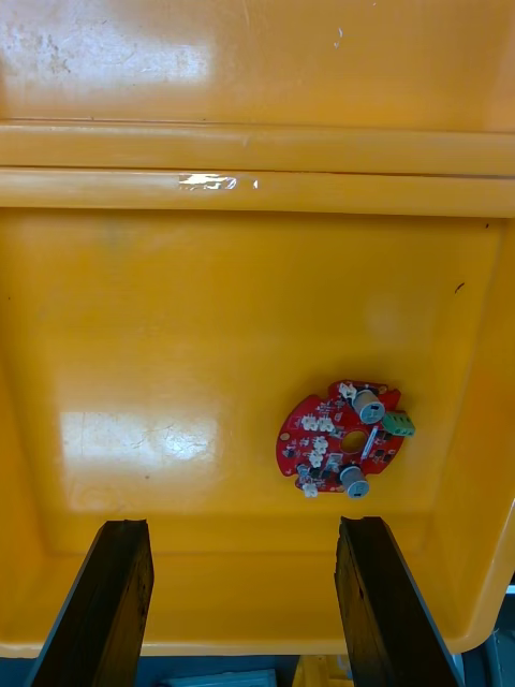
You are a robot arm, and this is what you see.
The point at (221, 183) has a depth from the camera of 16.8 centimeters.
Measured from the camera, the point at (328, 433) sits behind the point at (299, 187) by 10.6 centimeters.
The point at (340, 438) is at a depth of 27.9 centimeters.
Along the camera's viewing axis, the point at (372, 305) is 25.5 centimeters out.
Taking depth into account, the point at (328, 433) and the point at (221, 183) are 17.6 centimeters apart.
The point at (137, 464) appears at a camera distance of 29.9 centimeters.
The point at (234, 373) and the point at (299, 187) are 13.6 centimeters apart.
